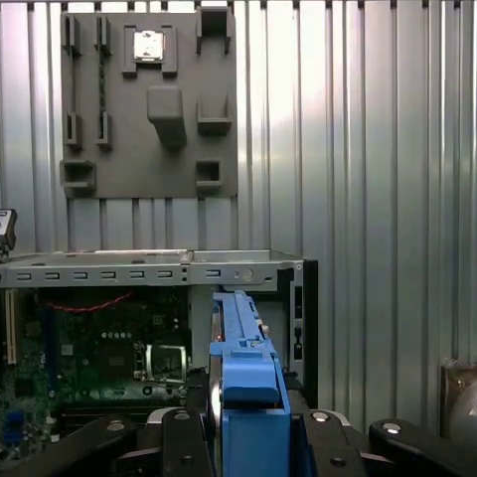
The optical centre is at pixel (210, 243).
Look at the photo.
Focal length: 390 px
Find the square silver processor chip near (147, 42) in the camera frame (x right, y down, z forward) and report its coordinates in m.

[-0.072, -0.230, 0.447]

